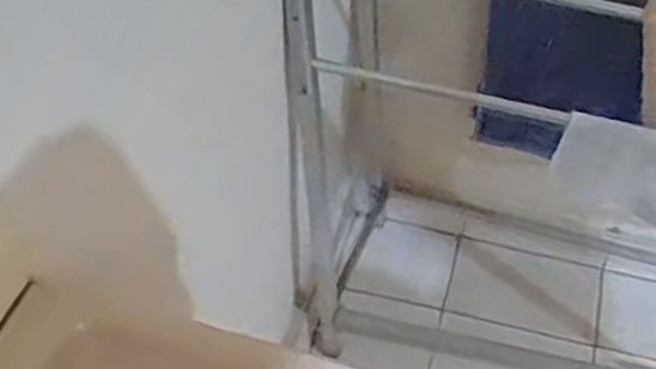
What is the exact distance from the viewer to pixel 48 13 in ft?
3.972

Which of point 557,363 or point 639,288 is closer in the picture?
point 557,363

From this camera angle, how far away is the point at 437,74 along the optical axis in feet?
5.166

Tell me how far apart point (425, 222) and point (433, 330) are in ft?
1.048

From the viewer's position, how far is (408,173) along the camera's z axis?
5.621 ft

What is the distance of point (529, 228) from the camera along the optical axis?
172.9 cm

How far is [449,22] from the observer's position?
56.39 inches

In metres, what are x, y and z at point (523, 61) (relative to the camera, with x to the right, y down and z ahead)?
(0.282, -0.177, 1.197)

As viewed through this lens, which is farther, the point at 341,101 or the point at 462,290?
the point at 462,290

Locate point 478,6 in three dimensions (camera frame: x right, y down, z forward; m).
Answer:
(0.247, -0.293, 1.370)

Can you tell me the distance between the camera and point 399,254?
1748 millimetres

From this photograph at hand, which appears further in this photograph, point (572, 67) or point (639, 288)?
point (639, 288)

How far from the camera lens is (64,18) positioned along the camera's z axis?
1212 mm

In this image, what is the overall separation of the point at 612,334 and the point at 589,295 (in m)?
0.095

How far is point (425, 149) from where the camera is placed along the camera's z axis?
1.649 metres

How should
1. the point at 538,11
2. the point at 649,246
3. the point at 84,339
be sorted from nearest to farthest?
the point at 84,339, the point at 538,11, the point at 649,246

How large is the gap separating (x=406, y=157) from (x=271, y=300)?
38.7 centimetres

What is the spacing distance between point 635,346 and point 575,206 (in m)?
0.342

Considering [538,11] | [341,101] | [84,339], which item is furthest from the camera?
[341,101]

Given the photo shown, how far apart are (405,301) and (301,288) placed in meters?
0.249

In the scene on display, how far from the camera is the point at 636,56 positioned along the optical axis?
105.2 centimetres

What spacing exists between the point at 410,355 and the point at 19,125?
2.601 ft

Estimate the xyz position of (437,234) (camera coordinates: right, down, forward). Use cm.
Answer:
(23.7, 10.8, 182.2)
